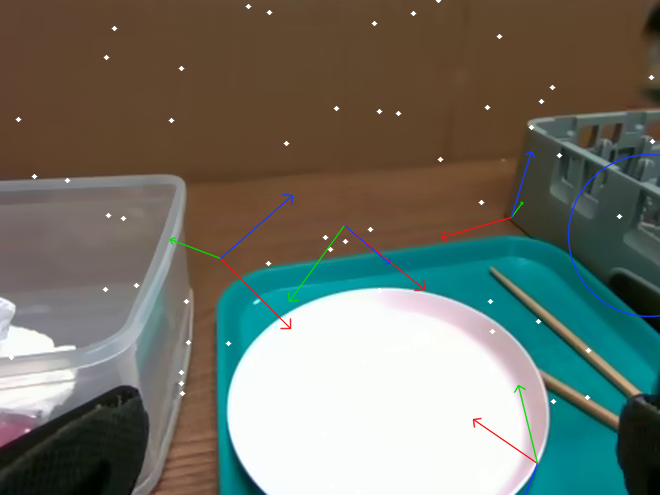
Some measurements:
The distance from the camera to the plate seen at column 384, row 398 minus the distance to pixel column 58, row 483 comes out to 9 inches.
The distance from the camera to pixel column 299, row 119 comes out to 23 inches.
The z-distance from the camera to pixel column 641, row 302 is 14 inches.
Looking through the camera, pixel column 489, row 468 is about 10 inches away.
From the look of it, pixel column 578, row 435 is 11 inches from the camera.
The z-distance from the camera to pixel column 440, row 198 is 22 inches.
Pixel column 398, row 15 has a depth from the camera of 22 inches.
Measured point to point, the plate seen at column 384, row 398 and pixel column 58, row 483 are 10 inches apart.
